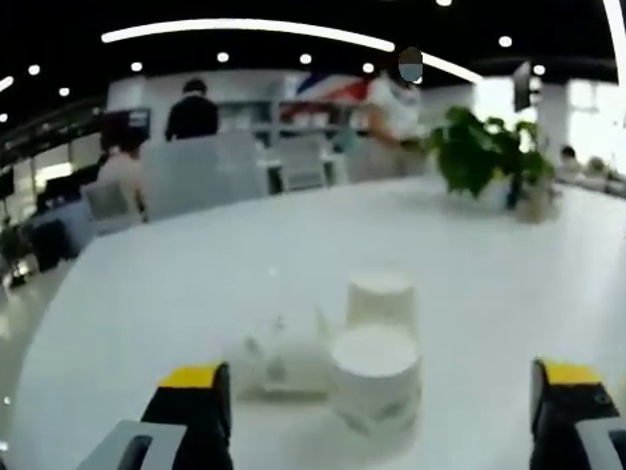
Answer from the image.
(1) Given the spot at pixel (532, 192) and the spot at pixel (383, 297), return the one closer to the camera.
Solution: The spot at pixel (383, 297).
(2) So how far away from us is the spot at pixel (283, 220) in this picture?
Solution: ~74.1 centimetres.
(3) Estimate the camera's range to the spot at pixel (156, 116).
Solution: ~413.8 centimetres.
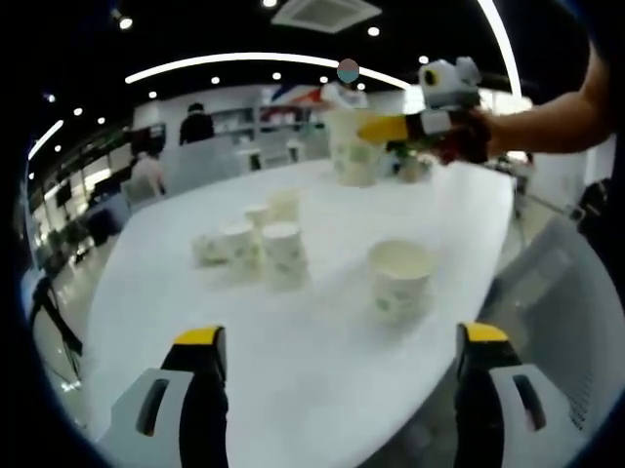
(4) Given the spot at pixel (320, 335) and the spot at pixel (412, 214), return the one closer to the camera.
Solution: The spot at pixel (320, 335).
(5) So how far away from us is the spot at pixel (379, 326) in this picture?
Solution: ~22.7 centimetres.
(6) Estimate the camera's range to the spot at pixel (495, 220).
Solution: ~47.3 centimetres.
